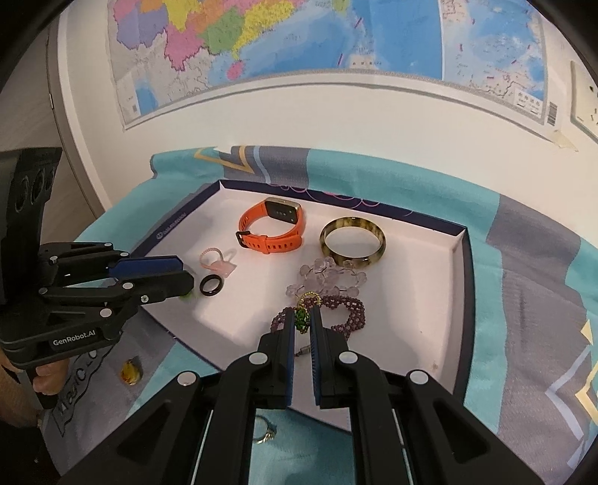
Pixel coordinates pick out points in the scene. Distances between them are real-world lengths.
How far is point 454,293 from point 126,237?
1.339 ft

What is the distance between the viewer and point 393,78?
0.177 m

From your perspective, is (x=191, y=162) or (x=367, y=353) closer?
(x=367, y=353)

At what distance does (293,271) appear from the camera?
0.638 ft

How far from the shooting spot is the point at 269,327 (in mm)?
161

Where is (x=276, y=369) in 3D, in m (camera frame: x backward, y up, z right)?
(-0.077, -0.041, -0.009)

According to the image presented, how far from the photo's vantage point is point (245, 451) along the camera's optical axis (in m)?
0.042

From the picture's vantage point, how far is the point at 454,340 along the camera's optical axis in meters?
0.126

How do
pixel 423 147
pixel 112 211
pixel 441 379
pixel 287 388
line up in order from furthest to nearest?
pixel 112 211 → pixel 423 147 → pixel 441 379 → pixel 287 388

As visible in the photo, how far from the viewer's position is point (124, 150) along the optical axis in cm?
53.9

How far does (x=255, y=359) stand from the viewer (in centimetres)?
7.8

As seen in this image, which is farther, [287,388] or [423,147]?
[423,147]

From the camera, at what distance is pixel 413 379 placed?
63 mm

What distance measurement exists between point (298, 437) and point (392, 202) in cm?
25.9

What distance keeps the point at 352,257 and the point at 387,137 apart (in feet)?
0.534

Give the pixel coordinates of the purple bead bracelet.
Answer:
(351,309)

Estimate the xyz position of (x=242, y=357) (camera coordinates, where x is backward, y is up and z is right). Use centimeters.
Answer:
(-7.8, -3.7, -2.2)
